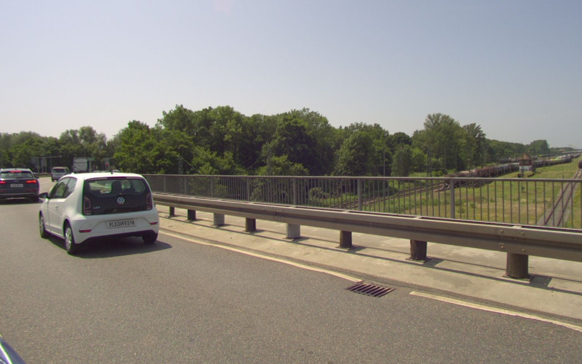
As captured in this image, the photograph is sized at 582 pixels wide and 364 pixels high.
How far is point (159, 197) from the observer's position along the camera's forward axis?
6.61 m

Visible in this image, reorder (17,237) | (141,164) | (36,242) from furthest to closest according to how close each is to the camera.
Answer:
(141,164) > (17,237) > (36,242)

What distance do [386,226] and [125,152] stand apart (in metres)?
51.0

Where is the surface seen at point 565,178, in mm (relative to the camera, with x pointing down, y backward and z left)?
(-66, -6391, -4765)

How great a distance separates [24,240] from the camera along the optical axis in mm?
8438

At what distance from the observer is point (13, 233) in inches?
374

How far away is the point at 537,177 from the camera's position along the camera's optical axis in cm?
663

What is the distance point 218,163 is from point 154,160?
45.8ft

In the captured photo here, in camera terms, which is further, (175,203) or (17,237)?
(17,237)

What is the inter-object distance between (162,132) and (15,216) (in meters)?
68.2

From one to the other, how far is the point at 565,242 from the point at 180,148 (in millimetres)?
66239

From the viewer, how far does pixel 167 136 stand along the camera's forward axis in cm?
7855

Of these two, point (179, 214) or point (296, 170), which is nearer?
point (179, 214)

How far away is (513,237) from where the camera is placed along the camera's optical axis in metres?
43.4

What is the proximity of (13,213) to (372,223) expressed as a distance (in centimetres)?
4682

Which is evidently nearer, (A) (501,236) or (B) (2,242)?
(B) (2,242)

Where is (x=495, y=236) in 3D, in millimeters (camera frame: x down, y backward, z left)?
(6222, -43987, -24123)

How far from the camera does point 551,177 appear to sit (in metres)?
6.54

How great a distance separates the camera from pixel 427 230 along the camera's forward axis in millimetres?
49112

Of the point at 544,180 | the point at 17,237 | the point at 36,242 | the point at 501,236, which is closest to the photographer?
the point at 544,180

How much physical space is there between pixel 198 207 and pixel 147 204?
295 cm

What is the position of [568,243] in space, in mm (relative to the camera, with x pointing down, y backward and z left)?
(6472, -40512, -30324)

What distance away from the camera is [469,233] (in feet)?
152
